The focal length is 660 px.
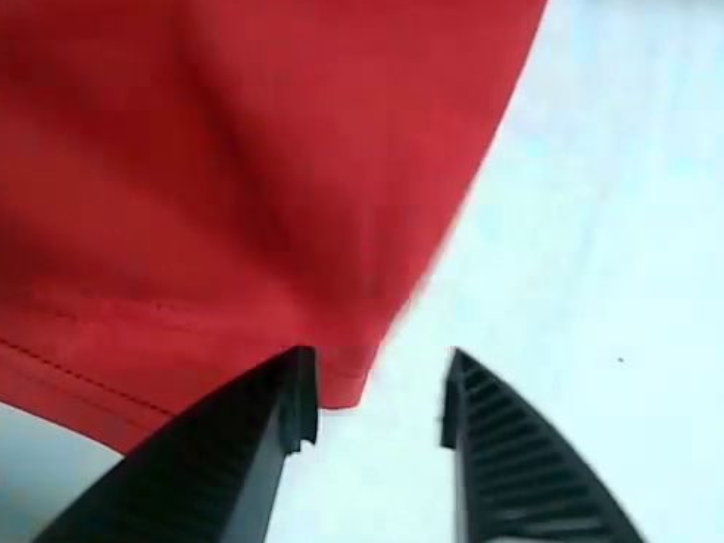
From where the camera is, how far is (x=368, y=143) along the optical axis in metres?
0.136

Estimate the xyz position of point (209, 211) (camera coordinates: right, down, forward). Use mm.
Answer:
(-33, -13, 143)

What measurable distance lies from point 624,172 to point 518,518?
89mm

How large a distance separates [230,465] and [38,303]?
0.254ft

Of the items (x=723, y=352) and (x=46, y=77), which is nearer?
(x=46, y=77)

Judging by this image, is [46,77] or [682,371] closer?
[46,77]

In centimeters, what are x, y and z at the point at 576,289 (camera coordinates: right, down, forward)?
(5.0, 0.4, 15.4)

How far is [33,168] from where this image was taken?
0.137 metres

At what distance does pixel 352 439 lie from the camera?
0.166 m

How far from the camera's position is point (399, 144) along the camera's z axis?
0.138 metres

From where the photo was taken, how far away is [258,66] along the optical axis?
0.130 metres

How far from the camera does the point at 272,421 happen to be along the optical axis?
0.372 feet

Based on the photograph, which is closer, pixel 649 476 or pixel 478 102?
pixel 478 102

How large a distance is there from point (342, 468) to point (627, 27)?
12.0 cm

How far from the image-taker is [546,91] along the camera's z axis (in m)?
0.141

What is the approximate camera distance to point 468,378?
0.404 ft

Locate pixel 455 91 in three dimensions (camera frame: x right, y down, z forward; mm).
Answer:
(19, -37, 137)

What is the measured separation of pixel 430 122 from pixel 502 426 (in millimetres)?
64

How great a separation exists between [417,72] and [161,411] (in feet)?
0.315

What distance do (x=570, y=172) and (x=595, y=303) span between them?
1.26 inches

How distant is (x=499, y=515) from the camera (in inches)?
3.43
